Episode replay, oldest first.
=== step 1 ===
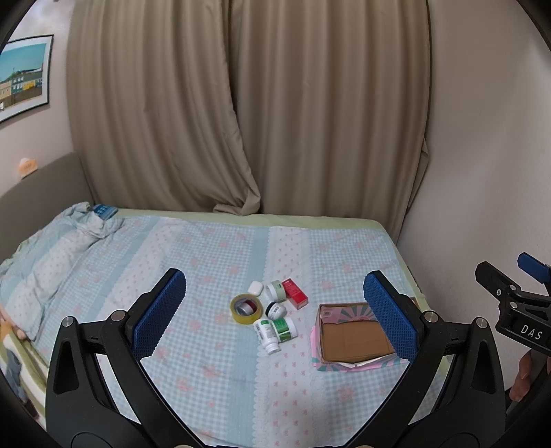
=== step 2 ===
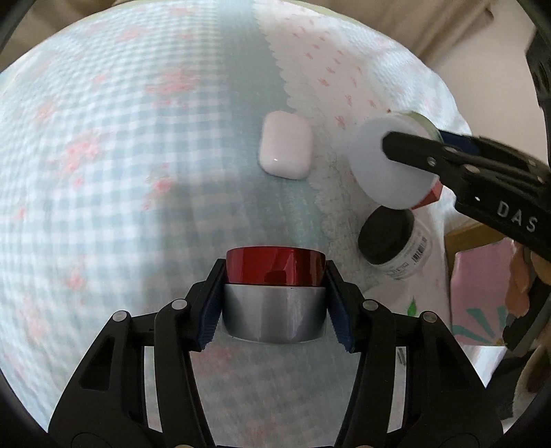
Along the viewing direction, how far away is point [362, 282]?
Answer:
~15 cm
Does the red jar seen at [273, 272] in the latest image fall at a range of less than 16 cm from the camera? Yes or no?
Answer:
yes
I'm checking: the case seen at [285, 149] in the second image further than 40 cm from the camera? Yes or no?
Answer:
no
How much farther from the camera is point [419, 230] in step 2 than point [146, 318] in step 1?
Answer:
6 cm
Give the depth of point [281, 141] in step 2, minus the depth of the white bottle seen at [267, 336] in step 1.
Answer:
-34 cm
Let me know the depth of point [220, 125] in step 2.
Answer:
~15 cm
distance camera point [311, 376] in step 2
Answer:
~12 cm
